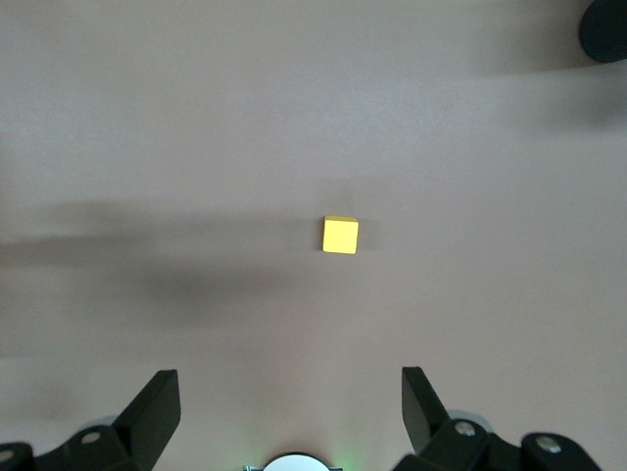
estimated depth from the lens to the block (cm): 57.0
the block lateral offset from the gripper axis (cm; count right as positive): 5.3
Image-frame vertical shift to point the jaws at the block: up
